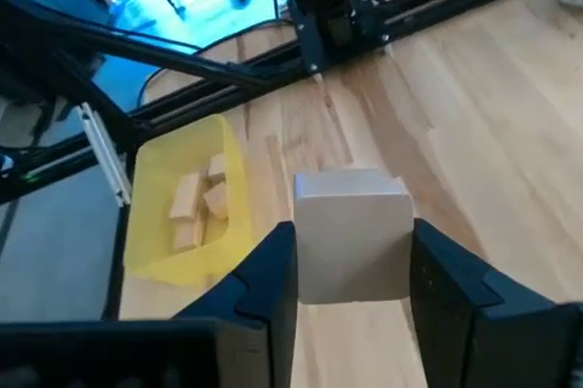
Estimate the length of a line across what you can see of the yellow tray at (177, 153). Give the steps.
True span ≈ 19.6 cm
Edge pixels: (174, 131), (192, 284)
Apparent span = √((192 − 174)² + (284 − 131)²) = 154 px
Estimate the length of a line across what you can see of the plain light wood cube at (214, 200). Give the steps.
True span ≈ 3.6 cm
Edge pixels: (214, 186), (216, 216)
Apparent span = √((216 − 214)² + (216 − 186)²) = 30 px
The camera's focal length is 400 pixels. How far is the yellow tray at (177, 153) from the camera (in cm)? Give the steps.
Depth = focal length × true span / apparent span = 400 × 19.6 / 154 = 50.9 cm
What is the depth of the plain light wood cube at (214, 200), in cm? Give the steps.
Depth = focal length × true span / apparent span = 400 × 3.6 / 30 = 48.0 cm
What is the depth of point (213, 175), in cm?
49.0
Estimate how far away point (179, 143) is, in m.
0.511
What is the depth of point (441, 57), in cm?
51.8
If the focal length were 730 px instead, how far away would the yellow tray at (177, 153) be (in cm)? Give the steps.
Depth = focal length × true span / apparent span = 730 × 19.6 / 154 = 92.9 cm
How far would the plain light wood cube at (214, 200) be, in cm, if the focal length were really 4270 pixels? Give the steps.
Depth = focal length × true span / apparent span = 4270 × 3.6 / 30 = 512.4 cm
